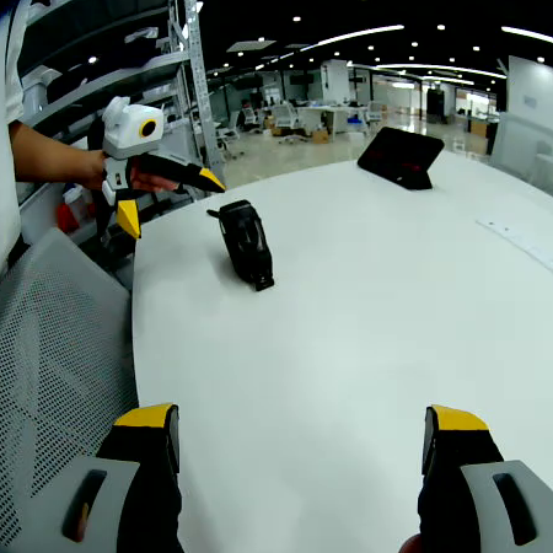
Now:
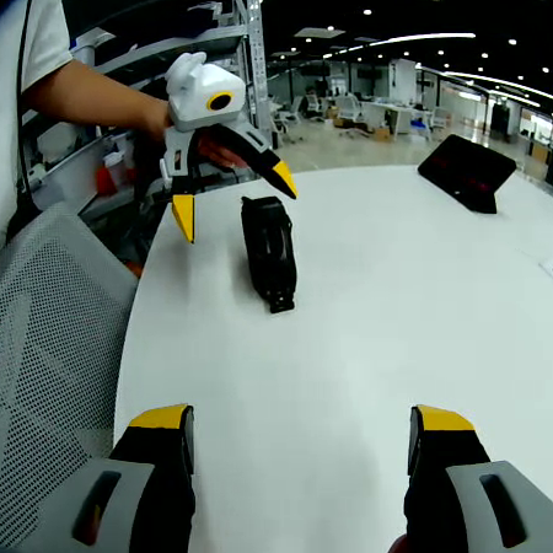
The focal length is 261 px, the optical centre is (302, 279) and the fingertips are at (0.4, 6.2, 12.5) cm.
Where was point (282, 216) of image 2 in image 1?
[253, 213]
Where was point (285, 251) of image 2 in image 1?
[260, 240]
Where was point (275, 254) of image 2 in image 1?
[253, 243]
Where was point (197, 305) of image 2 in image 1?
[192, 300]
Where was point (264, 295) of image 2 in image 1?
[248, 279]
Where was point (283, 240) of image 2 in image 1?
[257, 230]
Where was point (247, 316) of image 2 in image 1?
[238, 298]
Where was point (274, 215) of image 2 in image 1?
[247, 213]
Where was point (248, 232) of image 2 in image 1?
[227, 229]
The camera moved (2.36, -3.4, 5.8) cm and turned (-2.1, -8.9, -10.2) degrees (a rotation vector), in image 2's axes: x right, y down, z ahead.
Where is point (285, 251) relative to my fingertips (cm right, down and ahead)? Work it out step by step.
Match in image 1: (260, 240)
Lens distortion: small
With the camera's turn undone = (260, 240) rotated by (2.1, 8.9, 10.2) degrees = (309, 227)
Parallax in x = 309 - 285 = 24 px
Pixels from centre = 309 - 302 = 7 px
Depth = (focal length * move right - pixels from centre * move ahead) / parallax = (261 * 2.36 - 7 * 5.8) / 24 = (615.96 - 40.6) / 24 = 575.36 / 24 = 24.0 cm
Right of the camera = (x - centre x) * depth / focal length = (285 - 302) * 24.0 / 261 = -1.6 cm
Down from the camera = (y - centre y) * depth / focal length = (251 - 279) * 24.0 / 261 = -2.6 cm
Offset = (right, down, depth) - fingertips = (-1.6, -2.6, 24.0) - (0.4, 6.2, 12.5) = (-2.0, -8.8, 11.5) cm
Would the fingertips close on that exact spot? no
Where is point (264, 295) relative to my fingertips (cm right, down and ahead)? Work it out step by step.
Match in image 1: (248, 279)
Lens distortion: small
With the camera's turn undone = (248, 279) rotated by (2.1, 8.9, 10.2) degrees = (291, 264)
Parallax in y = 264 - 295 = -31 px
Pixels from centre = 264 - 279 = -15 px
Depth = (focal length * move down - pixels from centre * move ahead) / parallax = (261 * (-3.4) - (-15) * 5.8) / (-31) = (-887.4 - (-87)) / (-31) = -800.4 / (-31) = 25.8 cm
Right of the camera = (x - centre x) * depth / focal length = (264 - 302) * 25.8 / 261 = -3.8 cm
Down from the camera = (y - centre y) * depth / focal length = (295 - 279) * 25.8 / 261 = 1.6 cm
Offset = (right, down, depth) - fingertips = (-3.8, 1.6, 25.8) - (0.4, 6.2, 12.5) = (-4.2, -4.6, 13.3) cm
Would the fingertips close on that exact spot? no
